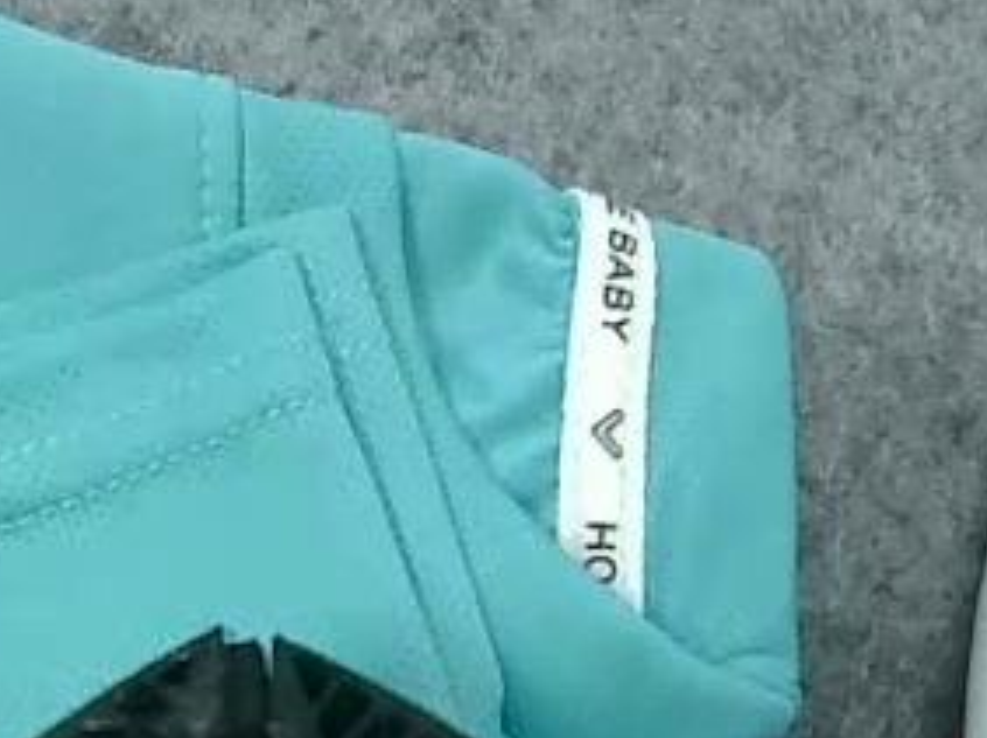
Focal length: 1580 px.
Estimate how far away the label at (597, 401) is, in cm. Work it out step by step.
True size ~ 1.0 cm
Endpoints: (563, 400), (647, 403)
Size in the image = sqrt((647 - 563)**2 + (403 - 400)**2) = 84 px
Distance from the camera = focal length * true size / size in the image = 1580 * 1.0 / 84 = 18.8 cm
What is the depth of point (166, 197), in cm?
17.7
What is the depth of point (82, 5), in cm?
19.5
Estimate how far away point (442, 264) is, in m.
0.190
